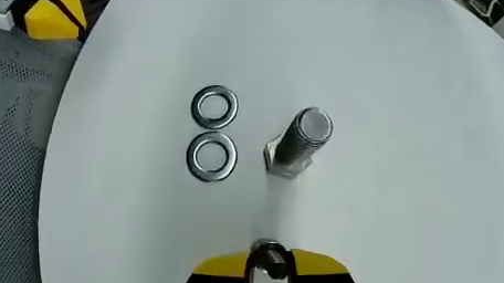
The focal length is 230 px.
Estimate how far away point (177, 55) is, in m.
0.18
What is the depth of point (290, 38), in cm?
20.1
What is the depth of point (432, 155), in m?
0.19
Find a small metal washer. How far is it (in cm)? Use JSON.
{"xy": [213, 137], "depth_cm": 16.6}
